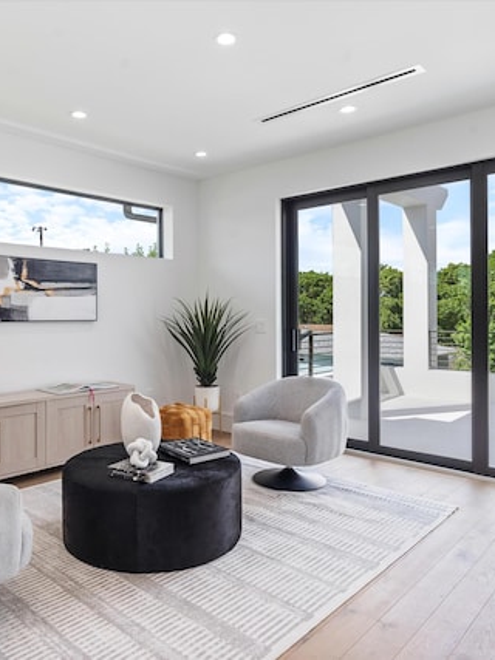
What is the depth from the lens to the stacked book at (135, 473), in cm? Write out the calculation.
Edge pixels: (107, 467), (175, 470)
Real span across the view ≈ 33.7 cm
Apparent span = √((175 − 107)² + (470 − 467)²) = 68 px
Focal length ≈ 530 px
Distance from the camera = focal length × real span / apparent span = 530 × 33.7 / 68 = 262.7 cm
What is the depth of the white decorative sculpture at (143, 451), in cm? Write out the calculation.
Edge pixels: (141, 437), (141, 470)
Real span across the view ≈ 16.6 cm
Apparent span = 470 − 437 = 33 px
Distance from the camera = focal length × real span / apparent span = 530 × 16.6 / 33 = 266.6 cm
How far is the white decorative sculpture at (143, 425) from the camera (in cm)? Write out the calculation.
Edge pixels: (129, 392), (129, 444)
Real span across the view ≈ 29.2 cm
Apparent span = 444 − 392 = 52 px
Distance from the camera = focal length × real span / apparent span = 530 × 29.2 / 52 = 297.6 cm
